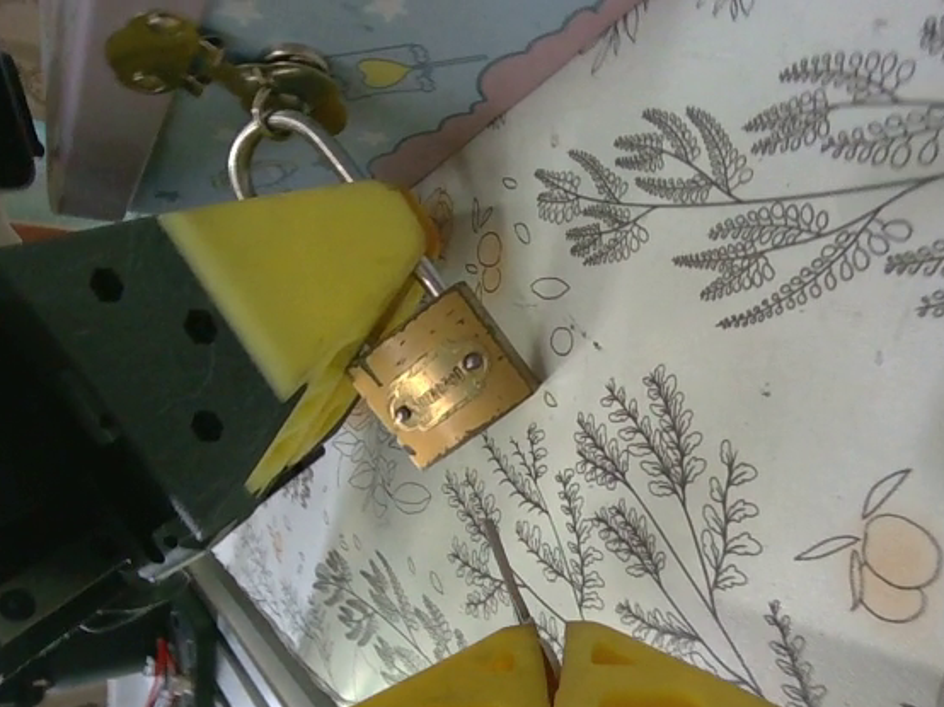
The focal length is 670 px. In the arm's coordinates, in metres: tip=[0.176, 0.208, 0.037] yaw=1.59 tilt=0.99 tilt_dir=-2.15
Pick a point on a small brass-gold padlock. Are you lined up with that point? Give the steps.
Small brass-gold padlock: pixel (447, 373)
Going straight down, the gripper lands at: (670, 628)
Error right in the picture ≈ -0.036 m
Error up in the picture ≈ 0.045 m
Picture right, in the arm's axes = (cos(yaw), sin(yaw)) = (cos(1.59), sin(1.59)) = (-0.019, 1.000)
Picture up, in the arm's axes = (-sin(yaw), cos(yaw)) = (-1.000, -0.019)
Move = error right * picture right + error up * picture up = -0.036 * (-0.019, 1.000) + 0.045 * (-1.000, -0.019) = (-0.044, -0.037) m
Goal = tip + move = (0.176, 0.208) + (-0.044, -0.037) = (0.132, 0.171) m
Length of the move = sqrt((-0.044)^2 + (-0.037)^2) = 0.057 m
Lined up (within 0.02 m)? 0.057 >= 0.02, so no
